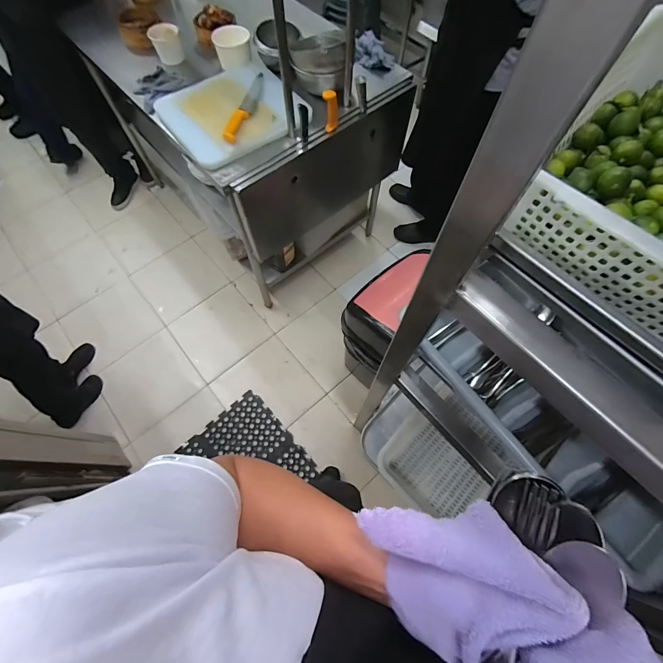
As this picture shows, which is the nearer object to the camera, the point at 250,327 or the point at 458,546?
the point at 458,546

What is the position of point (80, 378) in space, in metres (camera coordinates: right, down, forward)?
(-1.201, 0.226, 1.557)

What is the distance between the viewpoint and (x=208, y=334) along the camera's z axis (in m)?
1.684

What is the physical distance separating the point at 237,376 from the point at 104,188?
151.2cm

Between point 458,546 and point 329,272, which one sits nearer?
point 458,546

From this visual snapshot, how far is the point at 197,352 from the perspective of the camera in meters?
1.660

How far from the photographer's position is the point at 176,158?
1385 mm

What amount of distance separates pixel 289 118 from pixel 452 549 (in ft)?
3.554

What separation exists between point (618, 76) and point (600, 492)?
0.599 meters

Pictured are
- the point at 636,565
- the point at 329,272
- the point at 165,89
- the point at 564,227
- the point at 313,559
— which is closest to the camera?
the point at 564,227

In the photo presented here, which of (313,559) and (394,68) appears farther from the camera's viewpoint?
(394,68)

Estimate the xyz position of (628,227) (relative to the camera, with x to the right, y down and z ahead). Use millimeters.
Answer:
(215, -76, 236)

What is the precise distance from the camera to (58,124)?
6.539 ft

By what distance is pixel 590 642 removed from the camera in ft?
0.671

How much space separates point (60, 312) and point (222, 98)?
142.0 cm

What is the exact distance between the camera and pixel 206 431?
1451 mm

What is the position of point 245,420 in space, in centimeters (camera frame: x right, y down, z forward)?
(-39.0, 40.2, 147.9)

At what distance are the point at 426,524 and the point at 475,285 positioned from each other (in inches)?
8.85

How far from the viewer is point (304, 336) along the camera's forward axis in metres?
1.632

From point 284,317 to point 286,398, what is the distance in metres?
0.420

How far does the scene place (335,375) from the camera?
5.137 feet

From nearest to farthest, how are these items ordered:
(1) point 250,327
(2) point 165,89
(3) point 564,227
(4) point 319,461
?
1. (3) point 564,227
2. (2) point 165,89
3. (4) point 319,461
4. (1) point 250,327

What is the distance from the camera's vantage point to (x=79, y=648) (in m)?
0.126
